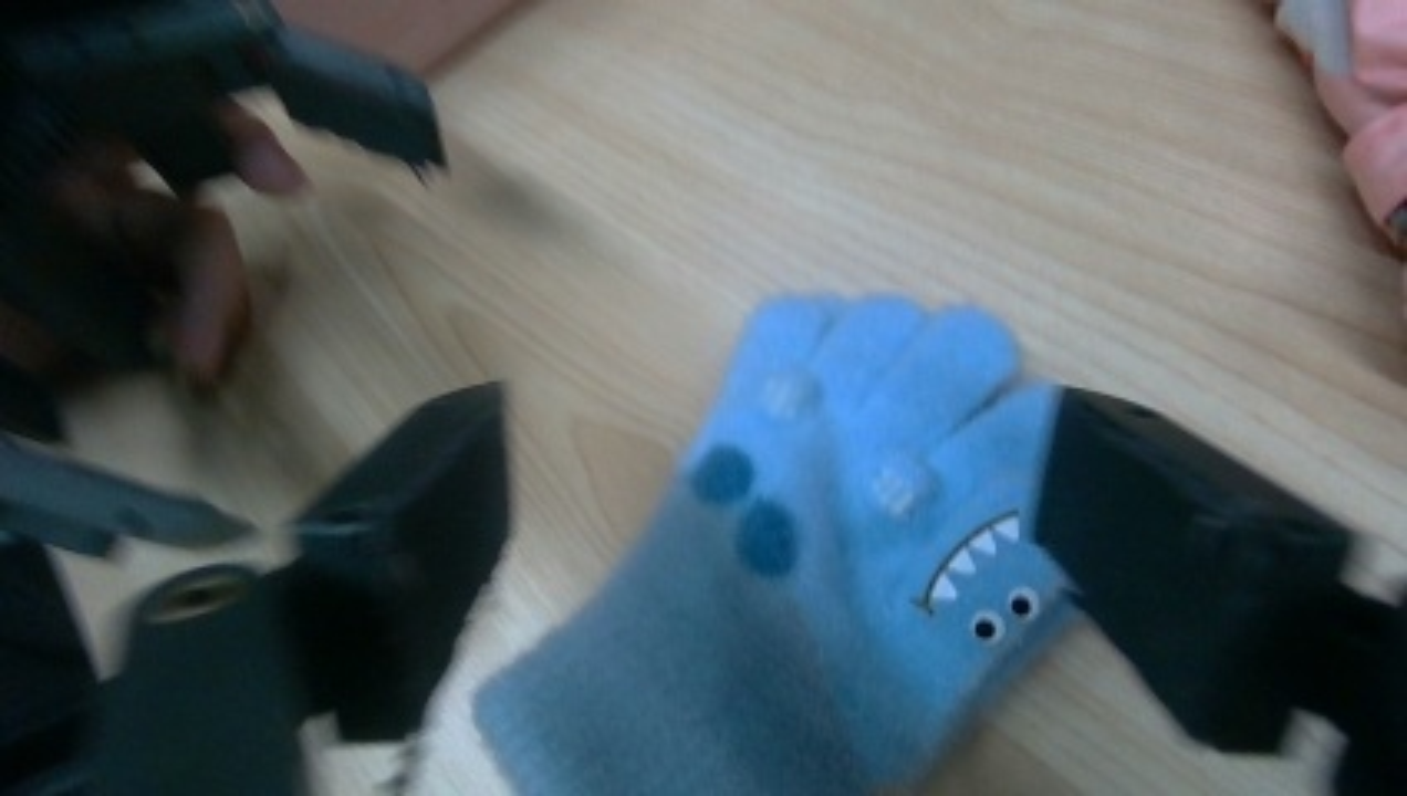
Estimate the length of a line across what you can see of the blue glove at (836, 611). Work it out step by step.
Physical size: about 7.2 cm
Endpoints: (671, 491), (975, 712)
Size in the image = sqrt((975 - 671)^2 + (712 - 491)^2) = 376 px
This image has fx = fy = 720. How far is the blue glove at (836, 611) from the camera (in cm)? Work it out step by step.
Depth = focal length * physical size / size in the image = 720 * 7.2 / 376 = 13.8 cm
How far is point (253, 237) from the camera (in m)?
0.248
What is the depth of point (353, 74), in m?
0.159
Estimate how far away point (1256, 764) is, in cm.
10.5
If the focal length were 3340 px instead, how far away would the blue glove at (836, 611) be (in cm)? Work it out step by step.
Depth = focal length * physical size / size in the image = 3340 * 7.2 / 376 = 64.0 cm
